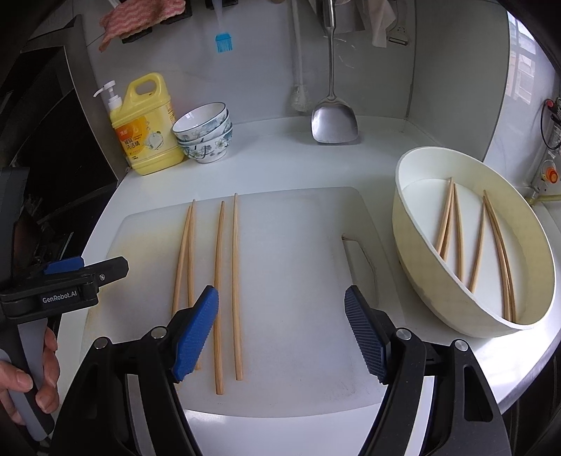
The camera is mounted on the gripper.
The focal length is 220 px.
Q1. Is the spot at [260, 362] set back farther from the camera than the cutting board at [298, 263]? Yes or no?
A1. No

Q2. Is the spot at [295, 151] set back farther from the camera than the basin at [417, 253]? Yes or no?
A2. Yes

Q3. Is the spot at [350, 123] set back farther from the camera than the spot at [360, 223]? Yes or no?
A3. Yes

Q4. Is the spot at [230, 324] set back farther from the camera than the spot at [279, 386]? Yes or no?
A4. Yes

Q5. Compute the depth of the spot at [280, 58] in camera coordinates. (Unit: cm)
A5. Roughly 32.4 cm

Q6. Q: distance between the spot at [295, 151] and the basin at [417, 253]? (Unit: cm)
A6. Roughly 30.7 cm

